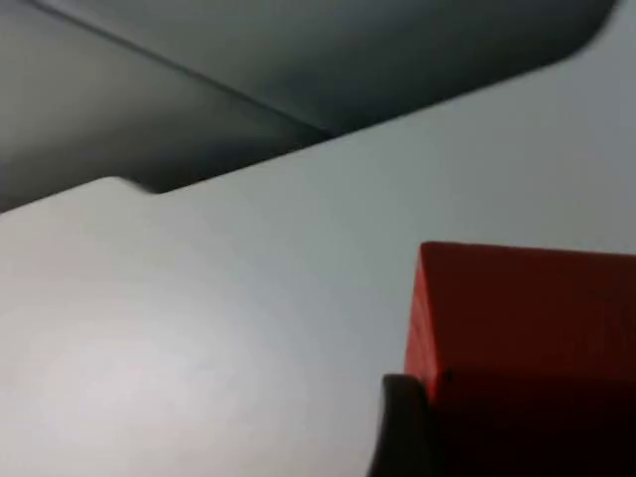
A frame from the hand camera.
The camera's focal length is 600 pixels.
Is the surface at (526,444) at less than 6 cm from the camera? No.
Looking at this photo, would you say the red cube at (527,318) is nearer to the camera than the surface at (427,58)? Yes.
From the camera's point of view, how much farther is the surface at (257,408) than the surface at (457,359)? The camera's distance to the surface at (257,408) is greater than its distance to the surface at (457,359) by 34.3 cm.
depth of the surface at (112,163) The distance between the lens and the surface at (112,163) is 57.8 cm.
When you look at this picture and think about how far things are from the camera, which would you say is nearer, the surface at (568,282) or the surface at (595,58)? Out of the surface at (568,282) and the surface at (595,58), closest to the camera is the surface at (568,282).
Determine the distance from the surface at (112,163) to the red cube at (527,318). From the surface at (112,163) to the red cube at (527,318) it is 53.7 cm.
